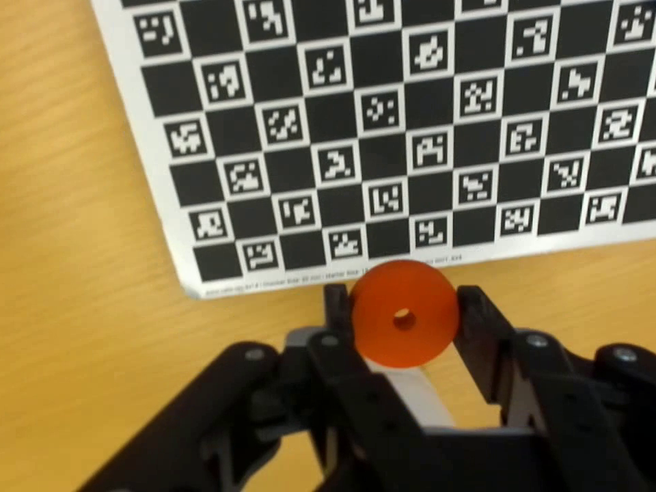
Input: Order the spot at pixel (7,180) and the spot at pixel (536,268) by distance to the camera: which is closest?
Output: the spot at pixel (7,180)
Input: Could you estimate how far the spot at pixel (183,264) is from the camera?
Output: 9 in
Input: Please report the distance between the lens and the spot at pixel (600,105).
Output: 8 in
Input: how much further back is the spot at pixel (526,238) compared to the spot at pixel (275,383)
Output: 5 in
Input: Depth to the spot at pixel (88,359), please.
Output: 10 in
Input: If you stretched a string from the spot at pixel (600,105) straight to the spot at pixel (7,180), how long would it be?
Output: 10 in
